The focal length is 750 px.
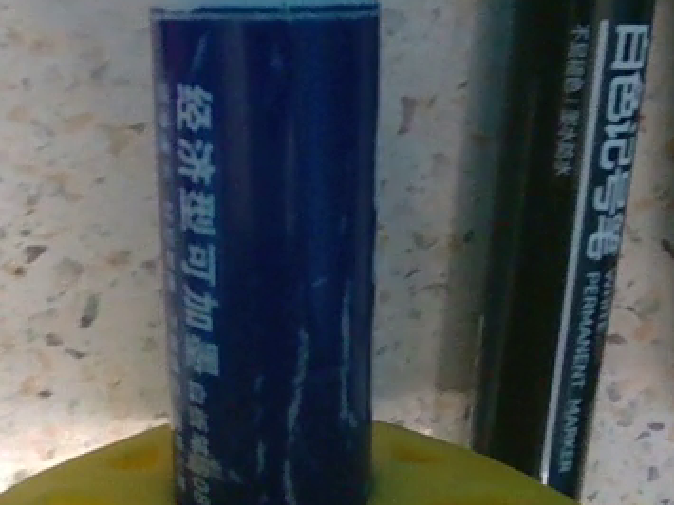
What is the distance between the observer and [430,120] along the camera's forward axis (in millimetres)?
96

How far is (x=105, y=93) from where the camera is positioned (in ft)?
0.29

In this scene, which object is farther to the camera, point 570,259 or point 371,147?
point 570,259

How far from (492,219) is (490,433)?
0.03 meters

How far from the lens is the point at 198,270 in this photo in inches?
2.40

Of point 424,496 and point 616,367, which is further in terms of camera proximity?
point 616,367

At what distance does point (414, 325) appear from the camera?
0.344 feet

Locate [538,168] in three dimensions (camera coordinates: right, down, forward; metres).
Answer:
(0.023, -0.010, 0.089)

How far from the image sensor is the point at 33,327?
3.86 inches

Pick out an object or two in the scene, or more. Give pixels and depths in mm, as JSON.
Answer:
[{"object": "blue pen", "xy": [266, 276], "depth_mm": 60}, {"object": "black pen", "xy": [599, 86], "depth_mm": 84}]

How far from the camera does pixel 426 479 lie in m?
0.08

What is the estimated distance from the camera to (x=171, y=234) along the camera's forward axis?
0.06 metres

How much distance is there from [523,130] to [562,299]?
0.02 m

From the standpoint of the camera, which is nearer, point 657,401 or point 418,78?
point 418,78

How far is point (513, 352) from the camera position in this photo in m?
0.10

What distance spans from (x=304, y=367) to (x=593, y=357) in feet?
0.15

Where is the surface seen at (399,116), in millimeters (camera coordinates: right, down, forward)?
(8, -17, 95)

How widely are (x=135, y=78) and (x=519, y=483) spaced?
63mm
